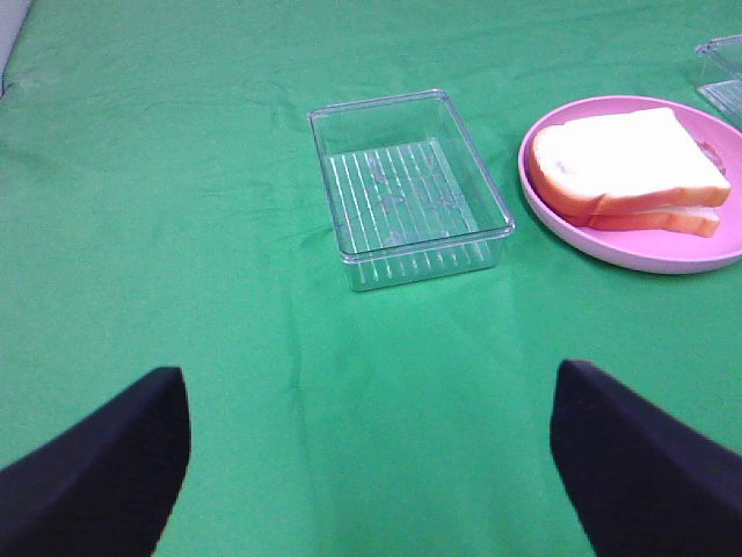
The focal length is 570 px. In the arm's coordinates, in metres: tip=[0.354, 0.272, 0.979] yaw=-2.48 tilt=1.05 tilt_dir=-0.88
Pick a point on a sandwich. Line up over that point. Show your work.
Sandwich: at (632, 171)
Where the gripper would land: below the image
Error right in the image ≈ 0.201 m
Error up in the image ≈ 0.284 m
Image right, in the arm's axes = (cos(yaw), sin(yaw)) = (cos(-2.48), sin(-2.48)) = (-0.789, -0.614)
Image up, in the arm's axes = (-sin(yaw), cos(yaw)) = (0.614, -0.789)
Move = error right × image right + error up × image up = 0.201 × (-0.789, -0.614) + 0.284 × (0.614, -0.789) = (0.016, -0.347) m
Target = tip + move = (0.354, 0.272) + (0.016, -0.347) = (0.370, -0.075) m
Length of the move = √(0.016² + (-0.347)²) = 0.347 m
Lined up before the move (within 0.02 m)? 0.347 ≥ 0.02, so no
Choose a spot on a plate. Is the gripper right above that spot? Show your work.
Plate: at (663, 252)
Where the gripper would land: below the image
Error right in the image ≈ 0.230 m
Error up in the image ≈ 0.242 m
Image right, in the arm's axes = (cos(yaw), sin(yaw)) = (cos(-2.48), sin(-2.48)) = (-0.789, -0.614)
Image up, in the arm's axes = (-sin(yaw), cos(yaw)) = (0.614, -0.789)
Move = error right × image right + error up × image up = 0.230 × (-0.789, -0.614) + 0.242 × (0.614, -0.789) = (-0.033, -0.332) m
Target = tip + move = (0.354, 0.272) + (-0.033, -0.332) = (0.321, -0.060) m
Length of the move = √((-0.033)² + (-0.332)²) = 0.334 m
Lined up (within 0.02 m)? 0.334 ≥ 0.02, so no
